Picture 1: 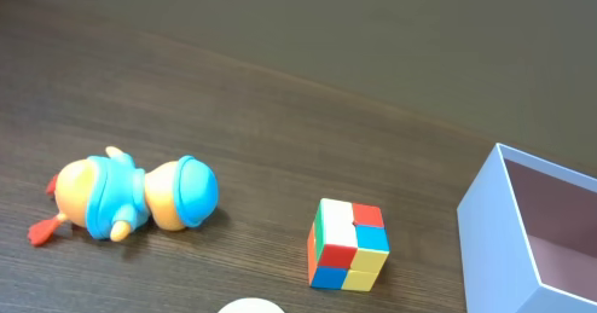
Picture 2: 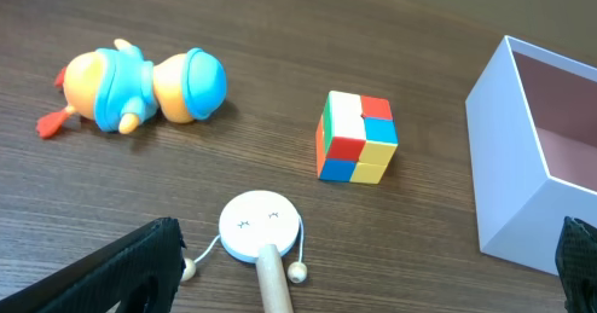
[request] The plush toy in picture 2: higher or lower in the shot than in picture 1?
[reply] higher
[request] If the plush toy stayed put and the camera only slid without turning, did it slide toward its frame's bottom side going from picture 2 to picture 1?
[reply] no
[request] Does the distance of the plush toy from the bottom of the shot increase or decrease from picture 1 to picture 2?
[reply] increase
